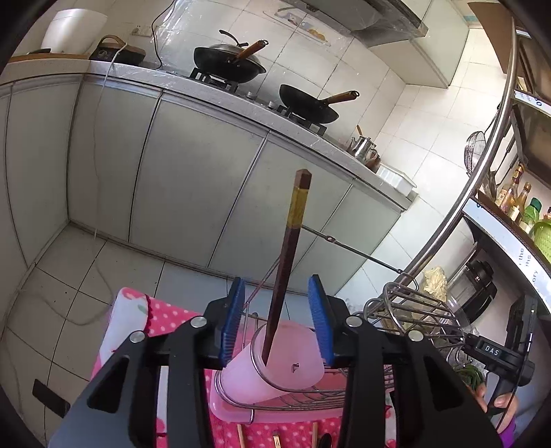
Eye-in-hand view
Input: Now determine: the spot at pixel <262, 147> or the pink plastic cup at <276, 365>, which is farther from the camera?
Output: the spot at pixel <262, 147>
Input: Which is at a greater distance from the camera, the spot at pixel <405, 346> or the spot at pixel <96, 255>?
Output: the spot at pixel <96, 255>
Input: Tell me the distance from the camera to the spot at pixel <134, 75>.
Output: 43.2 cm
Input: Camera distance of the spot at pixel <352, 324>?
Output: 7.5 cm
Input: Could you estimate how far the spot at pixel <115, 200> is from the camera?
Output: 66.5 cm
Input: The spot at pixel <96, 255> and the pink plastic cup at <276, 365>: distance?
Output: 97.7 cm
